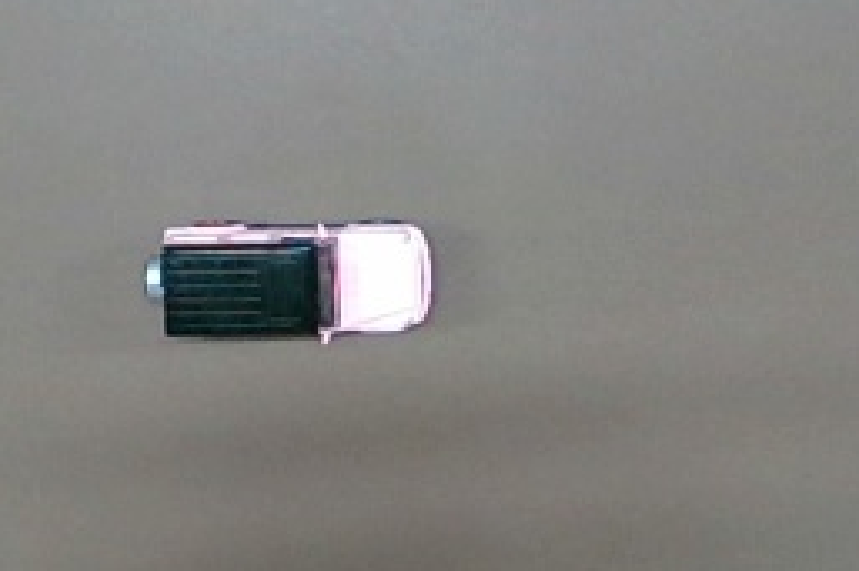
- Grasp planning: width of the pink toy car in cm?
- roughly 5.1 centimetres
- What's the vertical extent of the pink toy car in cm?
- roughly 4.4 centimetres
